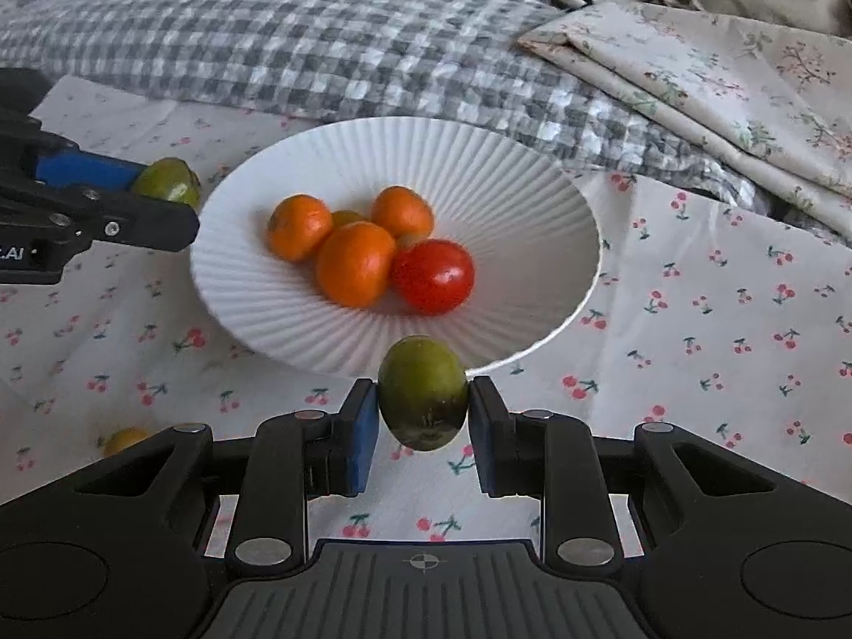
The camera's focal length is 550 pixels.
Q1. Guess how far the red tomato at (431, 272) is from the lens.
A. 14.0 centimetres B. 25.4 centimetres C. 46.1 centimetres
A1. B. 25.4 centimetres

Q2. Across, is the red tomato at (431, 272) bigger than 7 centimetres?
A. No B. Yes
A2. A. No

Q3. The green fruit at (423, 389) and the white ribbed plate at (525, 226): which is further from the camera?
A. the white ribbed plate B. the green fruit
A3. A. the white ribbed plate

